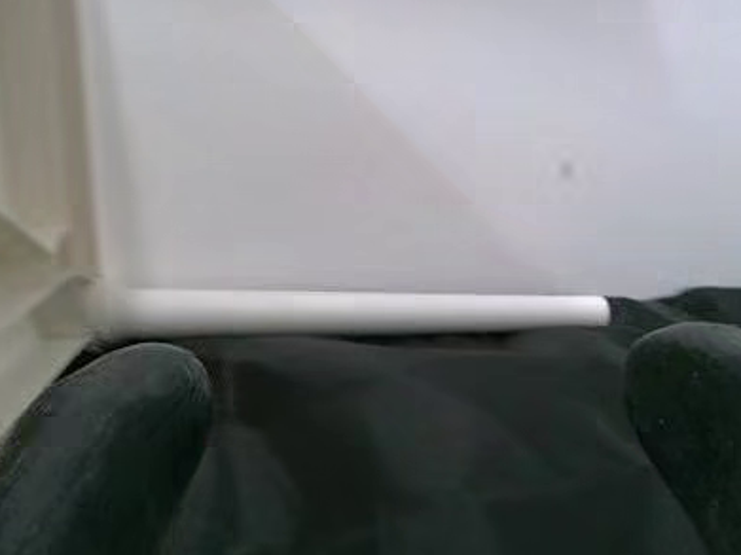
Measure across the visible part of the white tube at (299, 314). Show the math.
Actual size ≈ 36.2 cm
Endpoints: (91, 310), (607, 320)
Size in the image = √((607 - 91)² + (320 - 310)²) = 516 px
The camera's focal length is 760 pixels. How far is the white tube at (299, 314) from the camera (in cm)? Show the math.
Distance = focal length · actual size / size in the image = 760 · 36.2 / 516 = 53.3 cm
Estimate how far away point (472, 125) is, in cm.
56.1
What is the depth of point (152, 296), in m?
0.537
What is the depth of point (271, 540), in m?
0.293
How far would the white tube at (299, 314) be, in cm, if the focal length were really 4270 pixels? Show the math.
Distance = focal length · actual size / size in the image = 4270 · 36.2 / 516 = 299.6 cm
